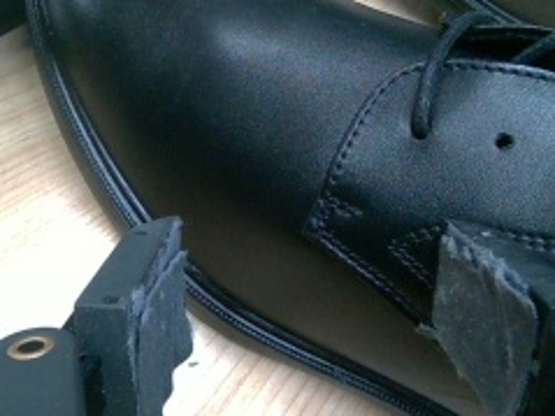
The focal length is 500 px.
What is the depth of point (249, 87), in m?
0.12
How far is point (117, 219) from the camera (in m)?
0.16
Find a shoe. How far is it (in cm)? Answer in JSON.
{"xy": [289, 117], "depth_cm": 11.4}
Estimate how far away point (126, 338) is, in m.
0.07
